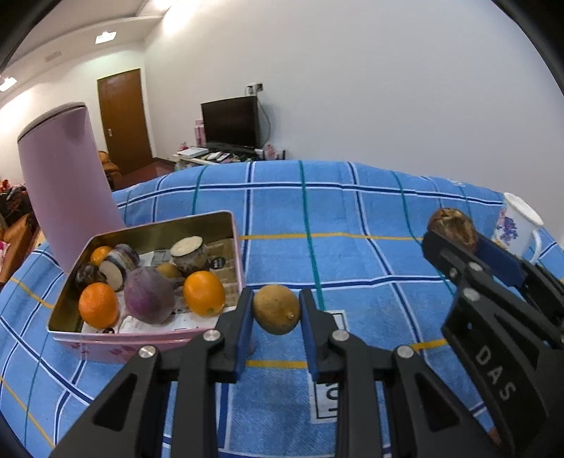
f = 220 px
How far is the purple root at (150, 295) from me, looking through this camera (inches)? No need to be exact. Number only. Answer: 6
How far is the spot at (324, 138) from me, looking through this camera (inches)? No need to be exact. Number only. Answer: 53
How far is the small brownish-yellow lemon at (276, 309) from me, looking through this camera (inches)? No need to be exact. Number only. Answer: 4
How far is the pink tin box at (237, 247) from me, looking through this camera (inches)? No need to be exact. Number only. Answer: 7
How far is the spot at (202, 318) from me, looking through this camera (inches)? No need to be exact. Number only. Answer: 7
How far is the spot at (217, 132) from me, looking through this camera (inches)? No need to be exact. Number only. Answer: 72
